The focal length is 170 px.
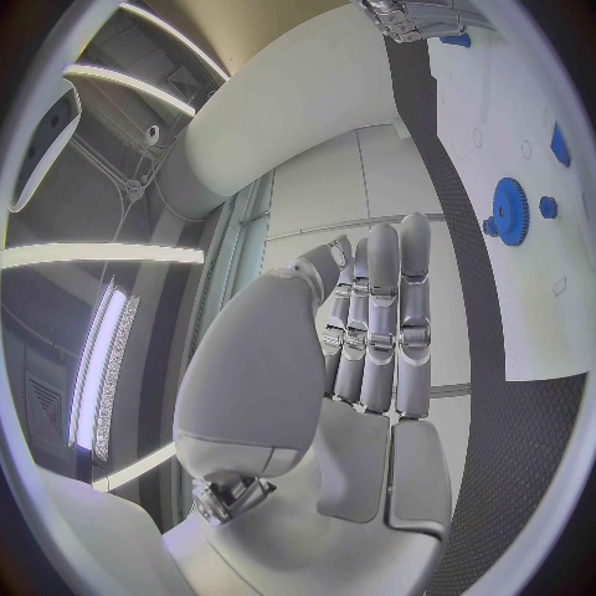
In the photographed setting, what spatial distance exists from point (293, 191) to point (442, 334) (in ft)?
4.615

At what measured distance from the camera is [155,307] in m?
1.245

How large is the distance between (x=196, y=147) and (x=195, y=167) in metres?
0.157

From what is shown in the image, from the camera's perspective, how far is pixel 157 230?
4.068ft

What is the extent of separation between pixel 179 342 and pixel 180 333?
0.067 metres

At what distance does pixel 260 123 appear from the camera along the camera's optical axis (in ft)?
3.192

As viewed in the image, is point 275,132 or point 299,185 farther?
point 299,185

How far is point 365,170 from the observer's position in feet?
3.683

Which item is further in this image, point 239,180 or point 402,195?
point 239,180

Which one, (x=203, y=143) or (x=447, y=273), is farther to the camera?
(x=203, y=143)

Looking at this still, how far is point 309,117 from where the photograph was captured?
3.175 feet

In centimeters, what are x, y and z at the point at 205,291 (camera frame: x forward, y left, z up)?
(155.6, 96.5, 7.3)

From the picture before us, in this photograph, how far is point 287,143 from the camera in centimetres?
114.1

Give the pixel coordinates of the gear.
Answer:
[509, 209]

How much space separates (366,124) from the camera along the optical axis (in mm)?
1043

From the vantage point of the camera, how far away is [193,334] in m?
1.354

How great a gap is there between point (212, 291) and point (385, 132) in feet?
6.814

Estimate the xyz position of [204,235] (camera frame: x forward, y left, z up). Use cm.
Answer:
(170.5, 110.7, 59.7)
